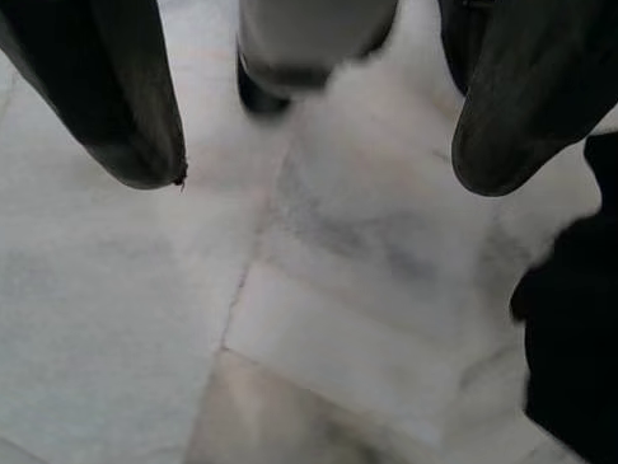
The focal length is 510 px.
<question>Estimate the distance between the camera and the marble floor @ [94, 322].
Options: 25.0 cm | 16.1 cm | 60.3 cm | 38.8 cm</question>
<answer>60.3 cm</answer>
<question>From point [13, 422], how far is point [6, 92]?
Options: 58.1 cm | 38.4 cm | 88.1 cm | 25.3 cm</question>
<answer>38.4 cm</answer>
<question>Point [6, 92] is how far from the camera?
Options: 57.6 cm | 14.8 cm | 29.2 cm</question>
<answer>57.6 cm</answer>
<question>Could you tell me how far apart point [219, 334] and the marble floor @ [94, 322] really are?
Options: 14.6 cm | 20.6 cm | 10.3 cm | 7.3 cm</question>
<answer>14.6 cm</answer>
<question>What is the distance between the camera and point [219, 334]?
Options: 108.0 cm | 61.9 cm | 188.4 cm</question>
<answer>61.9 cm</answer>
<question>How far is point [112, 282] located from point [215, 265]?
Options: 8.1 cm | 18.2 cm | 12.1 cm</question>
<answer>12.1 cm</answer>
